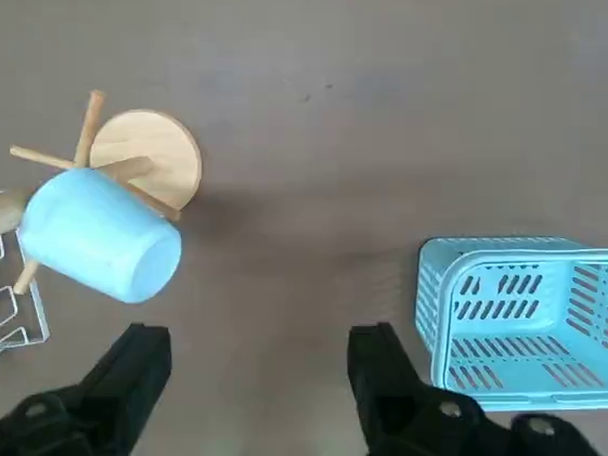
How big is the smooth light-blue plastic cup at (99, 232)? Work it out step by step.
Real size ≈ 10.4 cm
Edge pixels: (31, 199), (175, 269)
Size in the image = √((175 − 31)² + (269 − 199)²) = 160 px
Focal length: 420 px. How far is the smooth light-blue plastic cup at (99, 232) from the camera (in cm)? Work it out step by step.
Depth = focal length × real size / size in the image = 420 × 10.4 / 160 = 27.3 cm
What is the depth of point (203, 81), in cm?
56.2
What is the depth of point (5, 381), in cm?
63.4
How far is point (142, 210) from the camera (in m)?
0.289
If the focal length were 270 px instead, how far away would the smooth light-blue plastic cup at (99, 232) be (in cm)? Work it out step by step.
Depth = focal length × real size / size in the image = 270 × 10.4 / 160 = 17.6 cm
